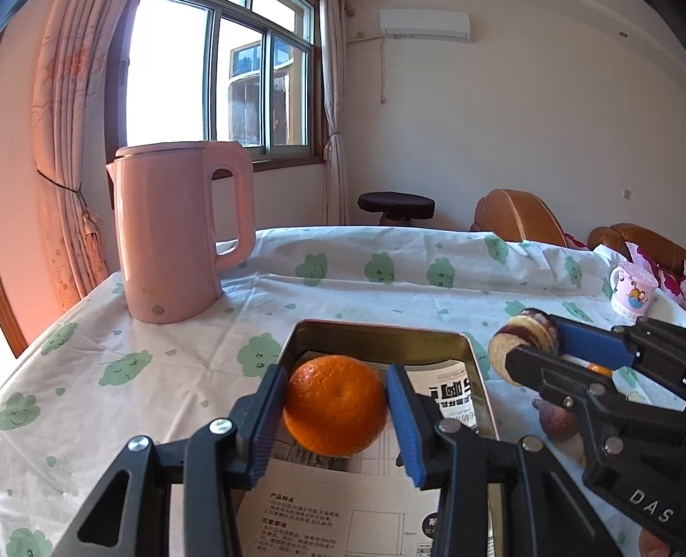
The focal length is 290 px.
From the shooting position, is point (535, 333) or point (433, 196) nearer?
point (535, 333)

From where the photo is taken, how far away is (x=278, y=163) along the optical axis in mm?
1696

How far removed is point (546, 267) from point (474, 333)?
24.6cm

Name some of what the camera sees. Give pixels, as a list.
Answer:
- window (217,73)

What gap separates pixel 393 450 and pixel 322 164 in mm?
2368

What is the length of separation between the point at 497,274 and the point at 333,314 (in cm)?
26.9

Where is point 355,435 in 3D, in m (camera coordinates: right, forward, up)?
(0.005, 0.098, -0.060)

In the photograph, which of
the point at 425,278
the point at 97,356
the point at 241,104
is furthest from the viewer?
the point at 241,104

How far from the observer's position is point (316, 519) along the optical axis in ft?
0.404

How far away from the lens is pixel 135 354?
0.797ft

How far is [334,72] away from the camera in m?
1.850

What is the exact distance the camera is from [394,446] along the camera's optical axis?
17.4cm

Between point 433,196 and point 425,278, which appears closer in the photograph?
point 425,278

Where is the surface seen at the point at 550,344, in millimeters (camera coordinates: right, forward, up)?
(99, 107, -29)

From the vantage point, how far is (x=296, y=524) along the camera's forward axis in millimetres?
119

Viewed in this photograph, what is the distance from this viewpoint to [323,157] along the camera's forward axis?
88.11 inches

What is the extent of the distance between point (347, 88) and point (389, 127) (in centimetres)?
54.6

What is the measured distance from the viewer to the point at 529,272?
1.318ft
